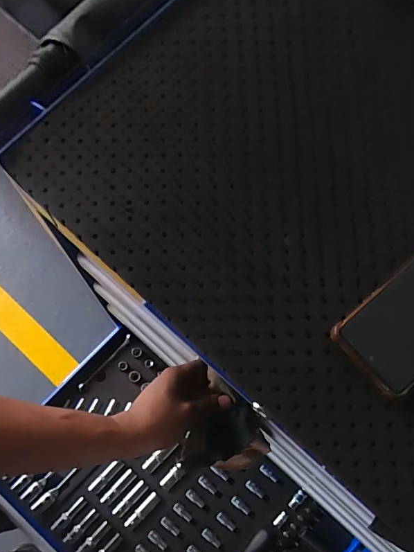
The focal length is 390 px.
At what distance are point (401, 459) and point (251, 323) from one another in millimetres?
170

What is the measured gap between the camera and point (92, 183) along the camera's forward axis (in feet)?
1.319

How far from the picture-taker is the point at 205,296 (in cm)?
35.4

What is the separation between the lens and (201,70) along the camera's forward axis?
449mm

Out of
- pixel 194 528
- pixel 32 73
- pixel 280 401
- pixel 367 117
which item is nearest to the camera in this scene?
pixel 280 401

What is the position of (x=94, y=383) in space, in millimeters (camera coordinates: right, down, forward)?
(-210, 206, 690)

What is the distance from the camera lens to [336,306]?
35.4 centimetres

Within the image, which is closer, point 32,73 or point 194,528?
point 32,73

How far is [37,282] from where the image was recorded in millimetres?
1341

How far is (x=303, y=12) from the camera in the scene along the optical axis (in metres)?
0.474

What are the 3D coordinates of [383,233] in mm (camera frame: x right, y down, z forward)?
(164, -29, 391)

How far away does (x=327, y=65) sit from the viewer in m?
0.452

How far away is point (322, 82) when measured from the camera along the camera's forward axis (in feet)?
1.449

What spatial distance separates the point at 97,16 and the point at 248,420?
440mm

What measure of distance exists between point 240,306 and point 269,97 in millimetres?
204

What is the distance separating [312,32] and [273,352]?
1.020 feet

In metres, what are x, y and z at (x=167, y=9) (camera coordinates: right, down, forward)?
(-0.038, -0.232, 0.475)

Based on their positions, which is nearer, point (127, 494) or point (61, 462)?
point (61, 462)

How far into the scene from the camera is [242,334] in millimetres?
338

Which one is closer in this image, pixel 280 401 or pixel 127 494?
pixel 280 401

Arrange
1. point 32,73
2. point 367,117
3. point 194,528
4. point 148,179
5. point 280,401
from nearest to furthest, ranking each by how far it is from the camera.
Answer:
1. point 280,401
2. point 148,179
3. point 367,117
4. point 32,73
5. point 194,528

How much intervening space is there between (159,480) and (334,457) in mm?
428

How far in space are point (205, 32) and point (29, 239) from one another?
1.100 m
